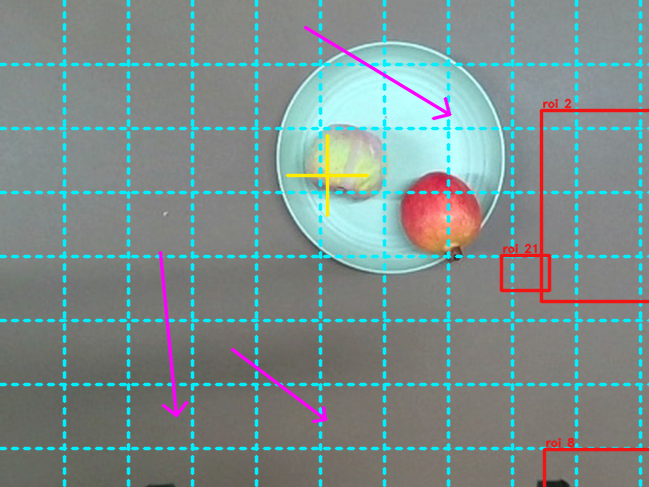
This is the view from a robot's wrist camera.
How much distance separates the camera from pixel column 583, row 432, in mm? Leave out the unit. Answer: 632
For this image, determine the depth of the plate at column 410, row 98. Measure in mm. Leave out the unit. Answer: 614
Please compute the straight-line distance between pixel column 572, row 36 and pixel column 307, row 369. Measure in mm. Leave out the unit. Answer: 441
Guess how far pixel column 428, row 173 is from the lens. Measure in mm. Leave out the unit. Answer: 618
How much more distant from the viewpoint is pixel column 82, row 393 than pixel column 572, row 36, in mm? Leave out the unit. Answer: 119
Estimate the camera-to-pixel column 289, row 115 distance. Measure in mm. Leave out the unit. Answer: 619
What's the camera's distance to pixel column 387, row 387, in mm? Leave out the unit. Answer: 656
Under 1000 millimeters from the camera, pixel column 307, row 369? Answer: Yes.
